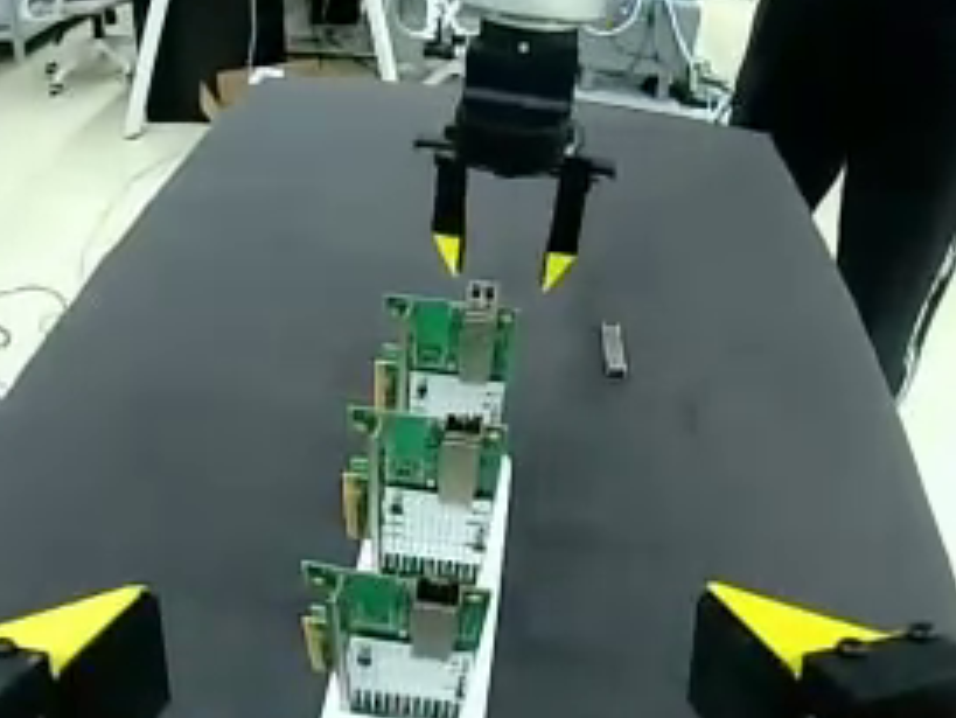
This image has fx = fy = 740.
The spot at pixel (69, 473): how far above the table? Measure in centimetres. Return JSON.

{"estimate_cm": 0.0}

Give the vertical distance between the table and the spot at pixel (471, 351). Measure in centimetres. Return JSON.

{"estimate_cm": 12.3}

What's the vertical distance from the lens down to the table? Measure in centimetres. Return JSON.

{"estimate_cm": 36.5}

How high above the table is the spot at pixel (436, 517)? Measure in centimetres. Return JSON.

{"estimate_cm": 9.2}

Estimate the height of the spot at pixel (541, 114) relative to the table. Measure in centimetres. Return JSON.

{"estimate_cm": 18.7}

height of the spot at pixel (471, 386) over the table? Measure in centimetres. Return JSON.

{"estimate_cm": 10.0}

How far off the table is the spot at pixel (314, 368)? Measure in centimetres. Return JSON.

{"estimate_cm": 0.0}

